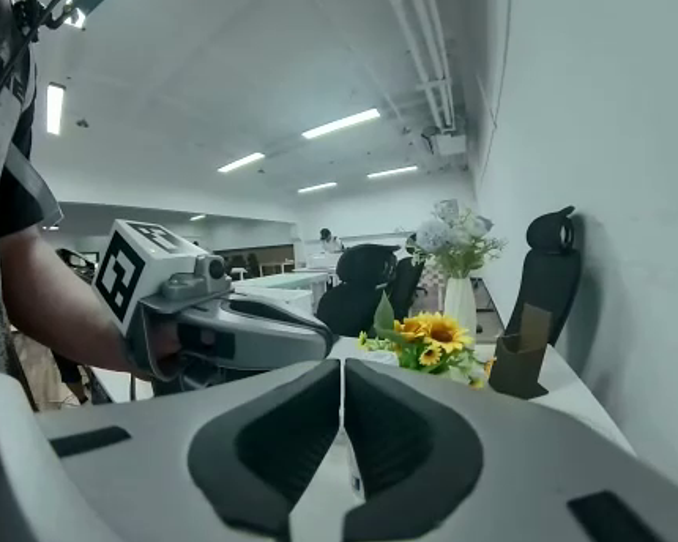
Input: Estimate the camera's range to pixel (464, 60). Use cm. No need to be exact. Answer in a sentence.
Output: Pixel (464, 60) appears at a camera distance of 218 cm.
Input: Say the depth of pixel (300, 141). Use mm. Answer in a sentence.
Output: Measured from the camera, pixel (300, 141) is 4688 mm away.
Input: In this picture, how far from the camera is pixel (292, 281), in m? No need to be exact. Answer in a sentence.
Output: Seen from the camera, pixel (292, 281) lies at a depth of 2.71 m.
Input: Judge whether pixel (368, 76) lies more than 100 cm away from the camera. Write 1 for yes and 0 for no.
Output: 1
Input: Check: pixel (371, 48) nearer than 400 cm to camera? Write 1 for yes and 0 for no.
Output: 1
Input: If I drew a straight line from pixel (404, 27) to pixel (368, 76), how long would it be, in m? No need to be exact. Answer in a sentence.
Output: Pixel (404, 27) and pixel (368, 76) are 1.87 m apart.
